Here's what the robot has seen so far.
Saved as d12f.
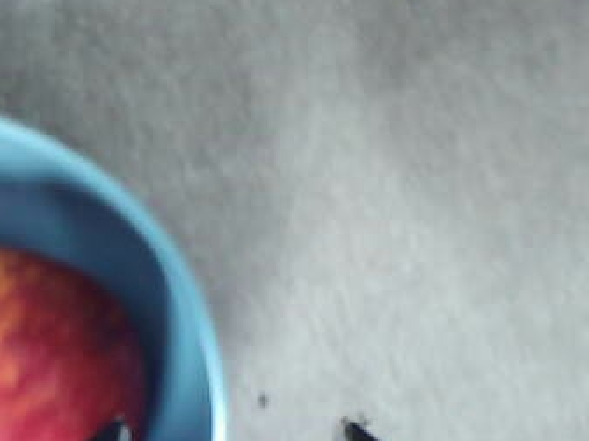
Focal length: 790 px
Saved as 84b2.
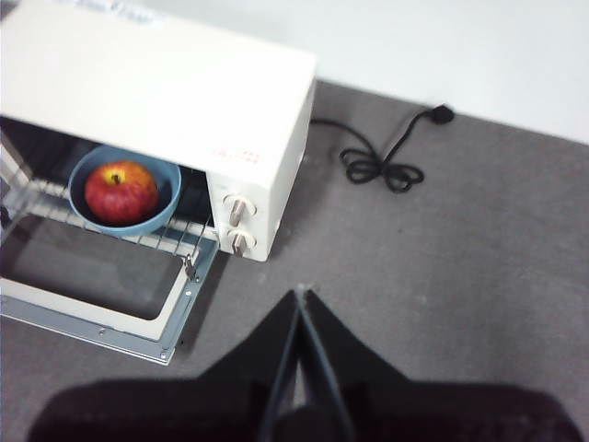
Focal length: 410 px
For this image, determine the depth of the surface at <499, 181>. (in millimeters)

713 millimetres from the camera.

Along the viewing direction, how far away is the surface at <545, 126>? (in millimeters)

It's 767 millimetres away.

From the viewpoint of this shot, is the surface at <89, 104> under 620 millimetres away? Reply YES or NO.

YES.

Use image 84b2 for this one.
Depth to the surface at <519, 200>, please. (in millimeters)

Estimated at 696 millimetres.

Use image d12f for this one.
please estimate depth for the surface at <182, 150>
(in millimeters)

It's roughly 202 millimetres from the lens.

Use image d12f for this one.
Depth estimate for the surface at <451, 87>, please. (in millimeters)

The camera is 198 millimetres from the surface at <451, 87>.

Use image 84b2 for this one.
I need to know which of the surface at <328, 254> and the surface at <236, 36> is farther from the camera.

It's the surface at <328, 254>.

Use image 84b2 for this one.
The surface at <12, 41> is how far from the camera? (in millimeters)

It's 461 millimetres away.

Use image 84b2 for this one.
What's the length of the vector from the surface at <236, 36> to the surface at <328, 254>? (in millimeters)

That's roughly 316 millimetres.

